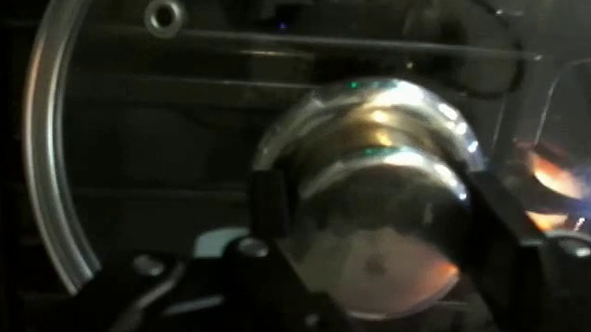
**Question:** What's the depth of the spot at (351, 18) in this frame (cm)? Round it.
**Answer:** 20 centimeters

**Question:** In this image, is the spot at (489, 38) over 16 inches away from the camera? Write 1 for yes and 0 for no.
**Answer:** 0

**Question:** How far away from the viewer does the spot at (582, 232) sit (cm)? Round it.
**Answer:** 22 centimeters

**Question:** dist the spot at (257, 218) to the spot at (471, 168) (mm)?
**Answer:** 57 millimeters

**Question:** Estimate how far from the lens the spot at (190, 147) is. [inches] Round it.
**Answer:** 8 inches

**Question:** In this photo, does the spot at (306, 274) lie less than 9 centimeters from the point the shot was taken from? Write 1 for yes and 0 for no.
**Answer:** 0

